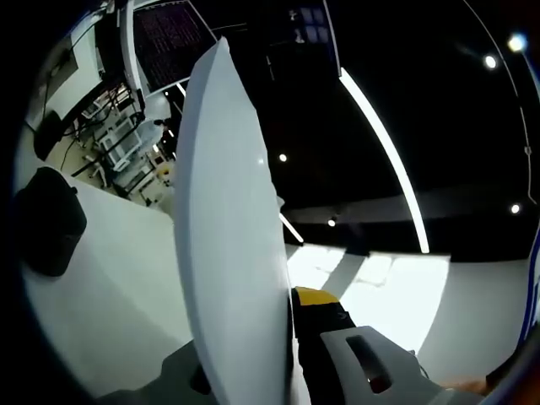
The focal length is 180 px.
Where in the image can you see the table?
[110,287]

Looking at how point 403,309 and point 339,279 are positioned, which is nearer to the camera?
point 403,309

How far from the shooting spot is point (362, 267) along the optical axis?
309.7cm

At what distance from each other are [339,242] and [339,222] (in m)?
0.792

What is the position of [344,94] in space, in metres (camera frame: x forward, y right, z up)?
(1.828, 0.737, 1.345)

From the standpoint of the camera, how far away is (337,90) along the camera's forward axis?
185.4 centimetres

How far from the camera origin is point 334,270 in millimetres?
3501

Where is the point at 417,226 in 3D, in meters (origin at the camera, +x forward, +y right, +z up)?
(1.845, 1.719, -0.310)

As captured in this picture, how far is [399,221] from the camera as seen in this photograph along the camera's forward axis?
243.3 cm

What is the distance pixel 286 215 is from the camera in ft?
15.456

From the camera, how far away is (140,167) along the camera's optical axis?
242.8 cm

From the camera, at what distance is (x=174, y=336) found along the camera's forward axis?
102mm

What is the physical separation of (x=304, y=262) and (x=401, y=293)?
2.634 meters

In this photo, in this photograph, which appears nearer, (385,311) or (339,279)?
(385,311)

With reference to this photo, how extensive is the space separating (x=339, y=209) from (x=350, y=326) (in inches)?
130.68

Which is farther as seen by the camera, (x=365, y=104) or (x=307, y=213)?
(x=307, y=213)

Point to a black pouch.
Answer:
(46,221)

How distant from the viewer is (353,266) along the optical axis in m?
3.288

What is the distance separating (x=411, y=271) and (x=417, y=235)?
1.968ft
